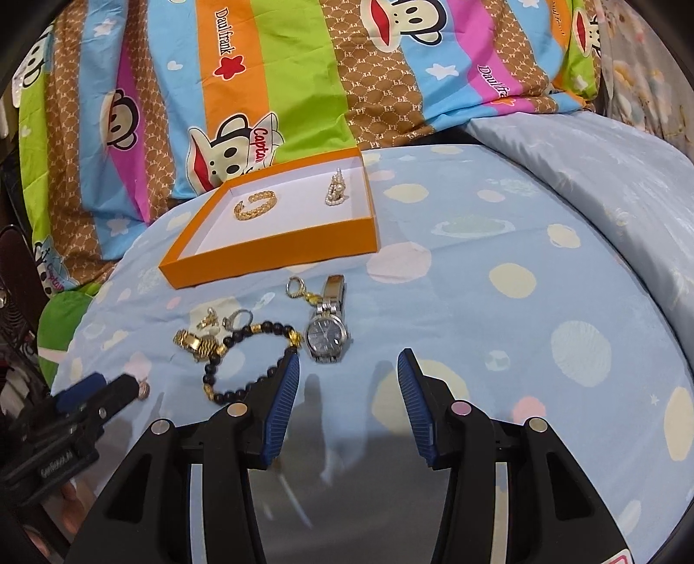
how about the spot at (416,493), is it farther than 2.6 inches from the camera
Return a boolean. true
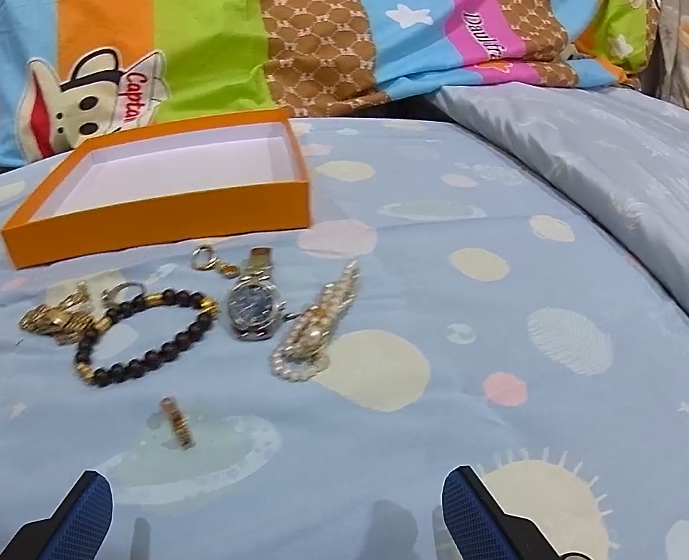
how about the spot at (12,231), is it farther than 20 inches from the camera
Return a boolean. false
